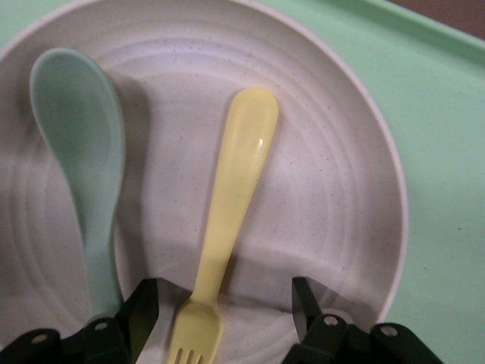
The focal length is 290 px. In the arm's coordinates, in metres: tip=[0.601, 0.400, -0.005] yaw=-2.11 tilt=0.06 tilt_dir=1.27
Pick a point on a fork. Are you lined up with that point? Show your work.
Fork: at (228, 220)
Spot straight below the gripper: (224, 290)
Offset right in the picture ≈ 0.005 m
Offset up in the picture ≈ 0.045 m
Picture right, in the arm's axes = (cos(yaw), sin(yaw)) = (cos(-2.11), sin(-2.11)) = (-0.513, -0.858)
Picture up, in the arm's axes = (-sin(yaw), cos(yaw)) = (0.858, -0.513)
Move = offset right × picture right + offset up × picture up = 0.005 × (-0.513, -0.858) + 0.045 × (0.858, -0.513) = (0.036, -0.027) m
Goal = tip + move = (0.601, 0.400) + (0.036, -0.027) = (0.637, 0.373) m
Length of the move = √(0.036² + (-0.027)²) = 0.045 m
Lined up (within 0.02 m)? 0.045 ≥ 0.02, so no
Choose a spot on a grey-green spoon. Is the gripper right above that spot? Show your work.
Grey-green spoon: at (80, 159)
Spot straight below the gripper: (224, 290)
Offset right in the picture ≈ -0.063 m
Offset up in the picture ≈ 0.076 m
Picture right, in the arm's axes = (cos(yaw), sin(yaw)) = (cos(-2.11), sin(-2.11)) = (-0.513, -0.858)
Picture up, in the arm's axes = (-sin(yaw), cos(yaw)) = (0.858, -0.513)
Move = offset right × picture right + offset up × picture up = -0.063 × (-0.513, -0.858) + 0.076 × (0.858, -0.513) = (0.098, 0.015) m
Goal = tip + move = (0.601, 0.400) + (0.098, 0.015) = (0.699, 0.415) m
Length of the move = √(0.098² + 0.015²) = 0.099 m
Lined up (within 0.02 m)? 0.099 ≥ 0.02, so no
